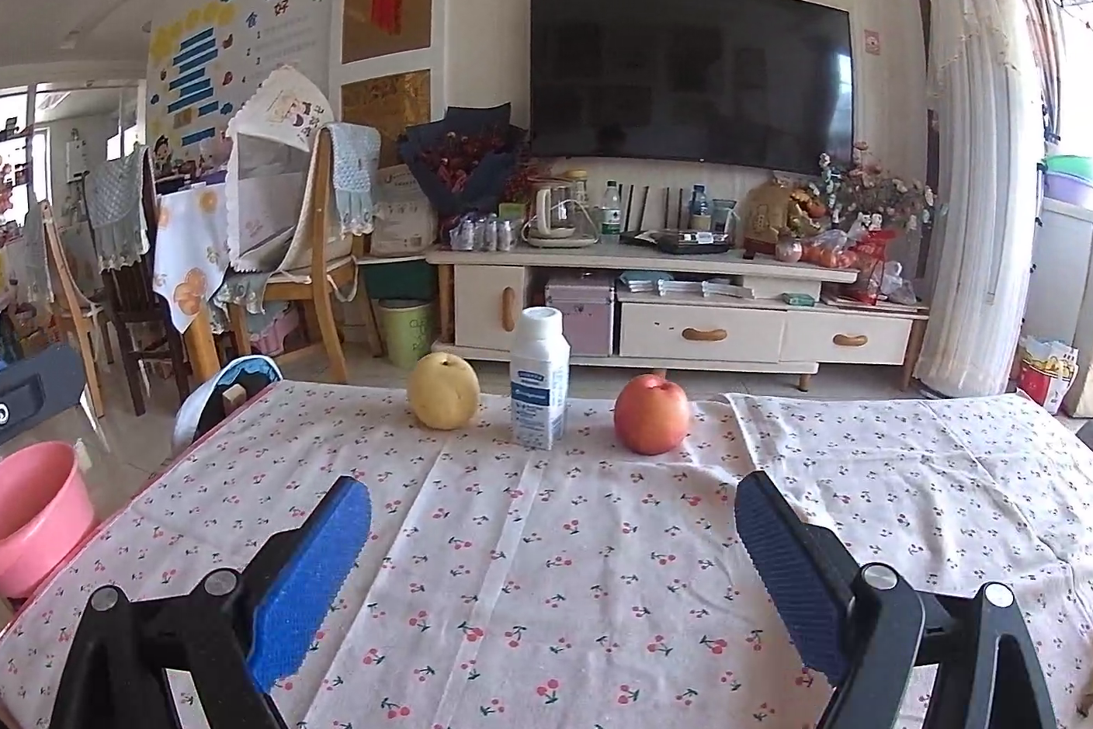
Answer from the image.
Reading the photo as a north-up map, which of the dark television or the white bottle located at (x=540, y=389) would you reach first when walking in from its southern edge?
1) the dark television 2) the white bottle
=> 2
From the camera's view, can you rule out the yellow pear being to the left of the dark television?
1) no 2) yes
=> 1
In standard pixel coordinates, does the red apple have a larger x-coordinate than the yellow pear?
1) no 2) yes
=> 2
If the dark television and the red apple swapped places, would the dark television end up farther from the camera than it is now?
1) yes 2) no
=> 2
